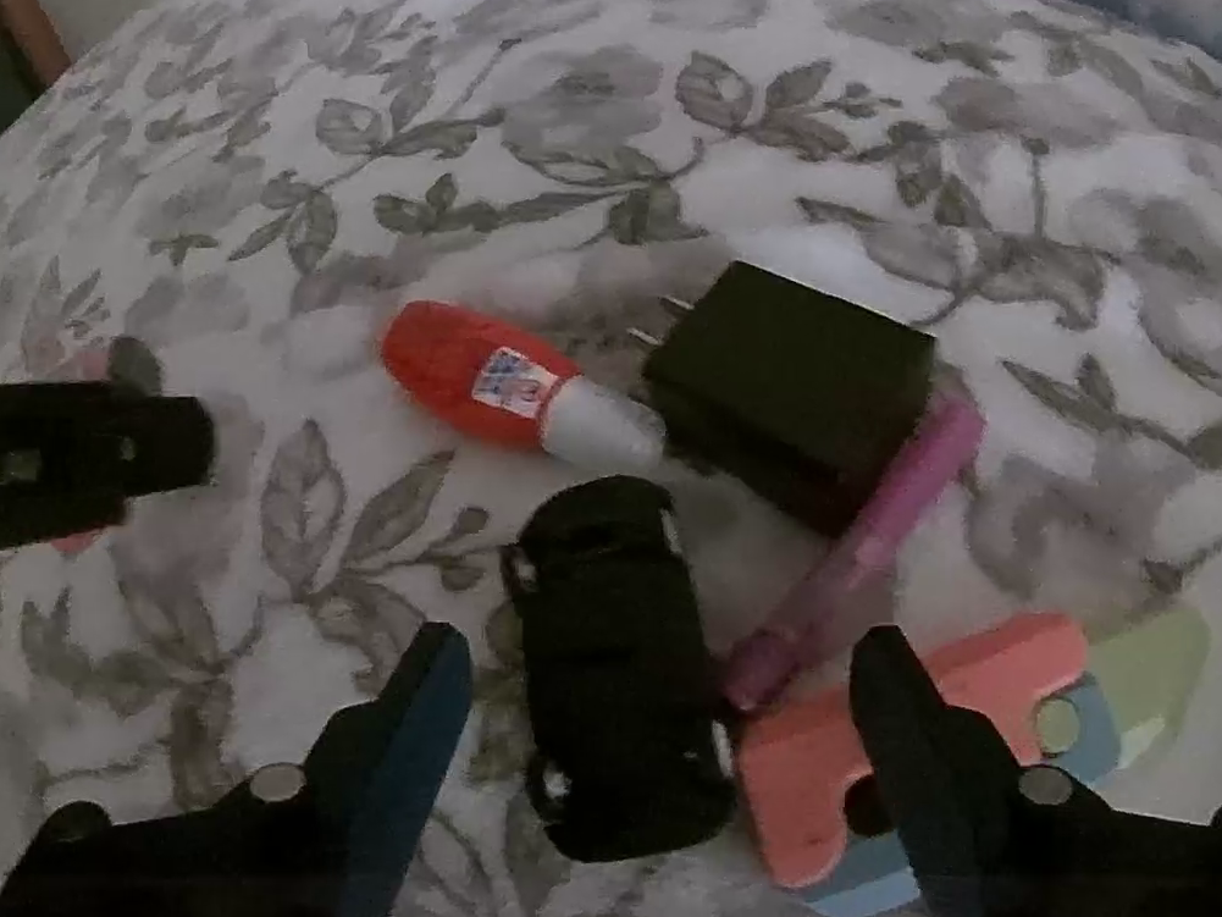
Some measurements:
**narrower than 4.9 cm, the small black toy car? Return a boolean.**
True

**Depth of the purple pen from the viewer? Use a full sentence.**
In camera coordinates, the purple pen has a depth of 14.0 cm.

**which of the small black toy car and the black plug adapter does the camera see from farther away
Use a full sentence.**
From the camera's viewpoint, the farther of the small black toy car and the black plug adapter is the black plug adapter.

